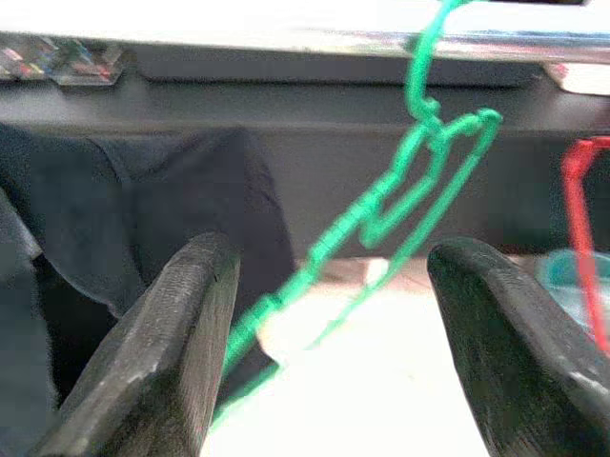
(1) From where this photo was taken, how far away is the spot at (438,265)? A rough figure will do.
Solution: about 9 centimeters
(2) From this vantage point, how far off is the spot at (400,376)? A rough figure will do.
Solution: about 95 centimeters
(3) quick q: the spot at (505,27) farther from cam than the spot at (475,249)? (Y/N)
Solution: Y
(4) Relative to the camera, is the spot at (510,304) nearer than the spot at (446,248)? (Y/N)
Solution: Y
(5) The spot at (531,279) — depth? A rough figure will do.
Solution: about 7 centimeters
